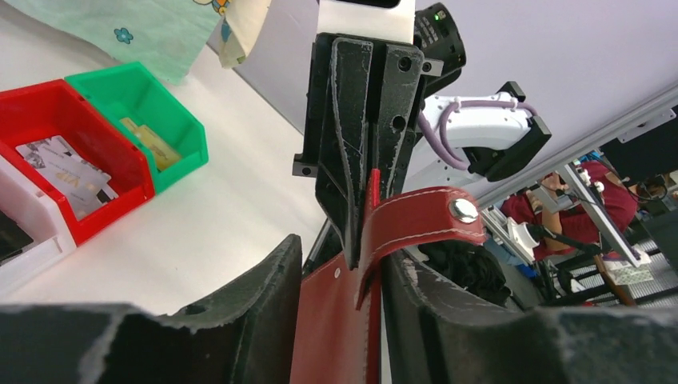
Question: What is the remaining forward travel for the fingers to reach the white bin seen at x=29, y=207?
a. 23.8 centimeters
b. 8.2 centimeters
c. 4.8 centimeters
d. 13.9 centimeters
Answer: d. 13.9 centimeters

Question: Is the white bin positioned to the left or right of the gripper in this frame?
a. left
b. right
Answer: a. left

